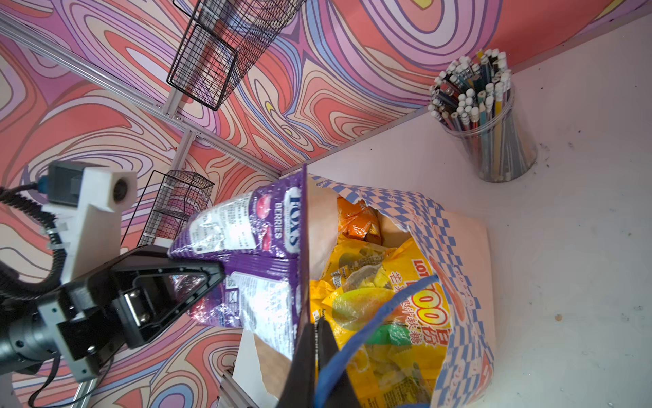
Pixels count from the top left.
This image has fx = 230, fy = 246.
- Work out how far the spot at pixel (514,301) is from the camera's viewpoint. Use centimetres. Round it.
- About 31 centimeters.
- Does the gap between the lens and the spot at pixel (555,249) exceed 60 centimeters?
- No.
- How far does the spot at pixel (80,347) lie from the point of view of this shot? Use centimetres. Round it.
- About 16 centimeters.
